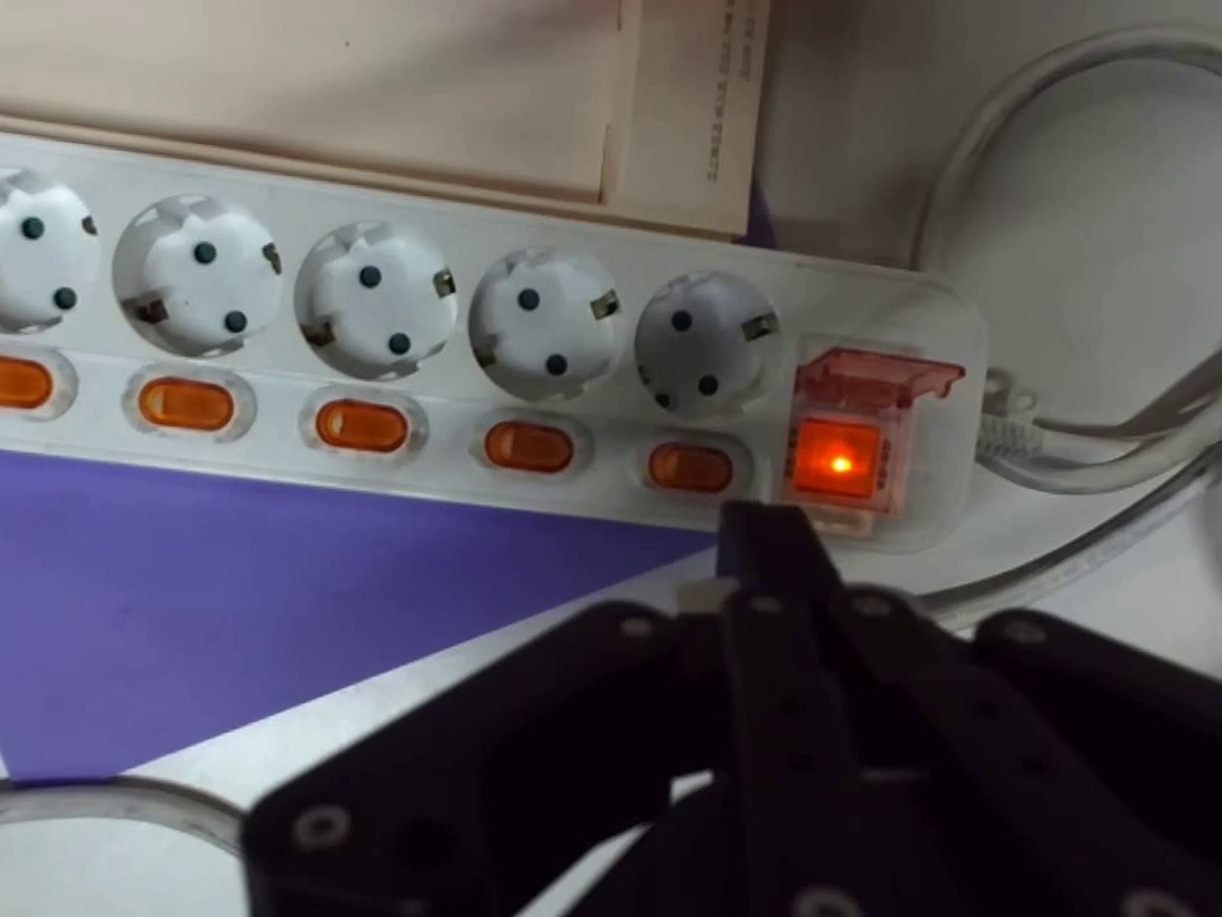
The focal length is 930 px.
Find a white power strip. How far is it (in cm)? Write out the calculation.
Location: (315, 294)
Edge pixels: (350, 487), (388, 194)
Size in the image = √((388 - 350)² + (487 - 194)²) = 295 px
Actual size ≈ 7.3 cm
Distance = focal length × actual size / size in the image = 930 × 7.3 / 295 = 23.0 cm
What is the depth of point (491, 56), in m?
0.265
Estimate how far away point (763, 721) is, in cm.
9.5
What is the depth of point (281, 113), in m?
0.259
